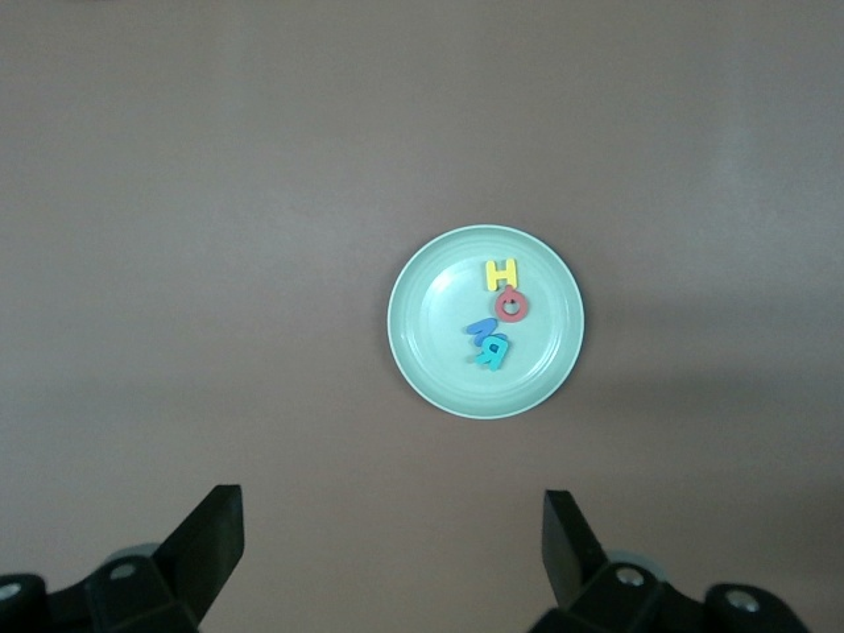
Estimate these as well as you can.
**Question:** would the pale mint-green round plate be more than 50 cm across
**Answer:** no

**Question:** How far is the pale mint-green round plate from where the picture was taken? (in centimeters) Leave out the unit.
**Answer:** 54.5

